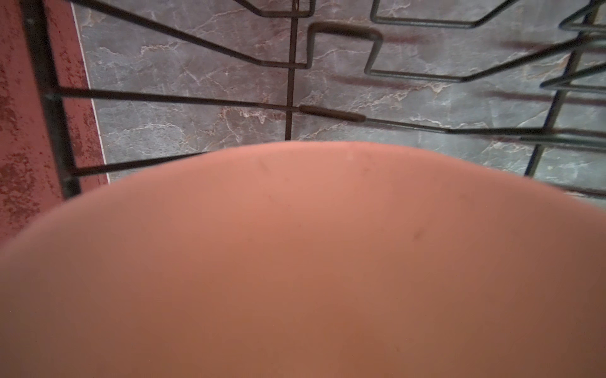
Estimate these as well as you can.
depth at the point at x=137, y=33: 17 cm
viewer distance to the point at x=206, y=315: 5 cm
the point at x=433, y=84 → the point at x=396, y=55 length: 3 cm
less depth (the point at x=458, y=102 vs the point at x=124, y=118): The point at x=458, y=102
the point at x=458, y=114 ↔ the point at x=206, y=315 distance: 17 cm
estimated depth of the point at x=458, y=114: 14 cm
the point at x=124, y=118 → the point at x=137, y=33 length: 7 cm
